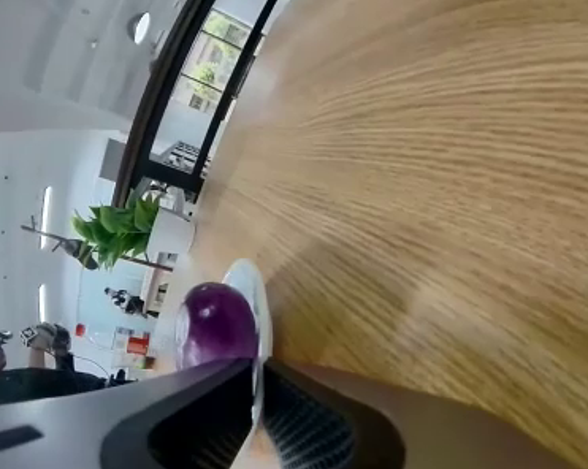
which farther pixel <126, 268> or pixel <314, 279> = pixel <126, 268>
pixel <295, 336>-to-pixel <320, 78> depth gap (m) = 0.073
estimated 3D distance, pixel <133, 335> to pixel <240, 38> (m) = 7.581
